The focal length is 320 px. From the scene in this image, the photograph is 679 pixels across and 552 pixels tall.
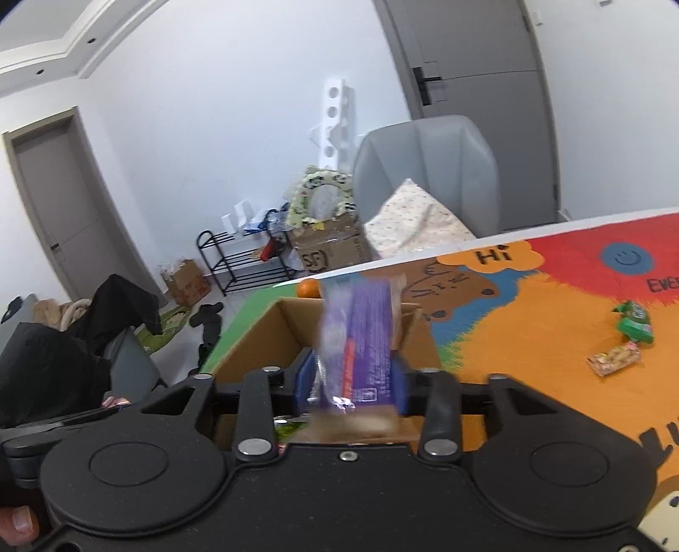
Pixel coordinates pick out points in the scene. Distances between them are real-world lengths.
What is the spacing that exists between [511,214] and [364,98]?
117.0 cm

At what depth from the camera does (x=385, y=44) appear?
1425 millimetres

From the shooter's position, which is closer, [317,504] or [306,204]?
[317,504]

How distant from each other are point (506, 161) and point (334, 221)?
111.3 centimetres

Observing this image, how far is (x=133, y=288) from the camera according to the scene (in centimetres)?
131.8

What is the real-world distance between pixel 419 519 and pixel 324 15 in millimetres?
2052

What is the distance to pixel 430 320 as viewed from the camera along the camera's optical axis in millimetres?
382

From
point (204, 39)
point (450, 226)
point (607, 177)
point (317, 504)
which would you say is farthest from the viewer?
point (204, 39)

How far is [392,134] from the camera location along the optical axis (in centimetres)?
98.6

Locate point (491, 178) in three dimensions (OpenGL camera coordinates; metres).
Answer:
(0.420, 0.300, -0.835)

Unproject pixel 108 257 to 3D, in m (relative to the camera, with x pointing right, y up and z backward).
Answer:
(-2.022, 0.190, -2.110)

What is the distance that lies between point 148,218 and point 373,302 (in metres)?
2.77

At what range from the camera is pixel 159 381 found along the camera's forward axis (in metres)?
1.47

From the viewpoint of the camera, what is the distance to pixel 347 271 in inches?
21.81

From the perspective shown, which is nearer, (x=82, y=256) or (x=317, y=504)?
(x=317, y=504)

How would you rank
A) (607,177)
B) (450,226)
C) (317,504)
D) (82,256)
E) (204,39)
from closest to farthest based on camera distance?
(317,504), (450,226), (607,177), (204,39), (82,256)

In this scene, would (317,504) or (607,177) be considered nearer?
(317,504)

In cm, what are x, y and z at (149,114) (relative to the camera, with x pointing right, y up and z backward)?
(-148.2, 123.6, -177.6)

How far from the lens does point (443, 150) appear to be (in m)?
0.93

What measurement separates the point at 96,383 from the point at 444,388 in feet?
2.55

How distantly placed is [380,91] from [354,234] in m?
0.85

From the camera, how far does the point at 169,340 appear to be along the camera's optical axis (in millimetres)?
2037

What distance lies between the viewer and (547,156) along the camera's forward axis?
5.224 feet
